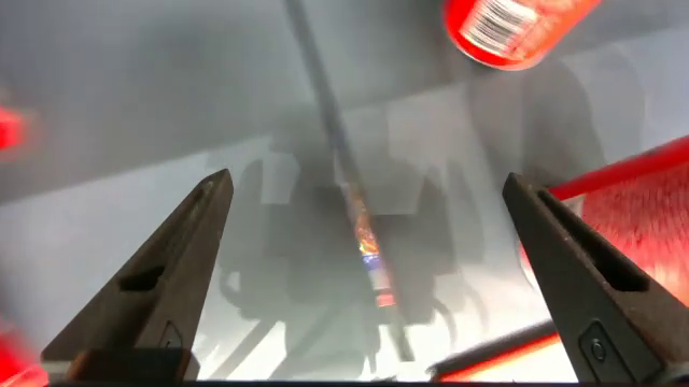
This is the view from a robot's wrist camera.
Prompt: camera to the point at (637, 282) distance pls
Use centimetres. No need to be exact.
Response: 8 centimetres.

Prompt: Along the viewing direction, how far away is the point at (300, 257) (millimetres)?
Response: 180 millimetres.

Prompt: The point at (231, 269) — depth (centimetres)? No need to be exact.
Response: 18 centimetres.

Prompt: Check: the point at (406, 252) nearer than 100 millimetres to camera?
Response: No.

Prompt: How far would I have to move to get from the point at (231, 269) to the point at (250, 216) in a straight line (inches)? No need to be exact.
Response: 1 inch.

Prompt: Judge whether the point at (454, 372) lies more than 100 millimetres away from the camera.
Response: Yes.

